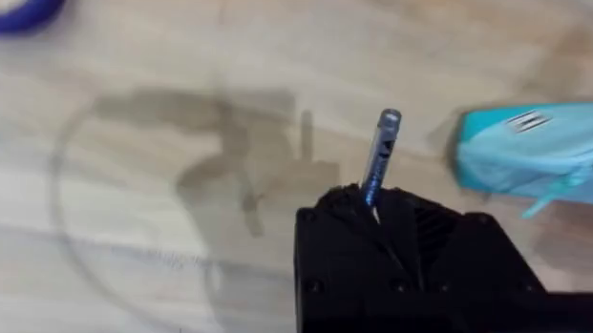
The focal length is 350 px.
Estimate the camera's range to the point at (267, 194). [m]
0.324 m
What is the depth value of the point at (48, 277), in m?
0.286 m
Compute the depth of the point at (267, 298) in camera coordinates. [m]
0.332 m
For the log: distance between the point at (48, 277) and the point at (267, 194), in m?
0.196 m
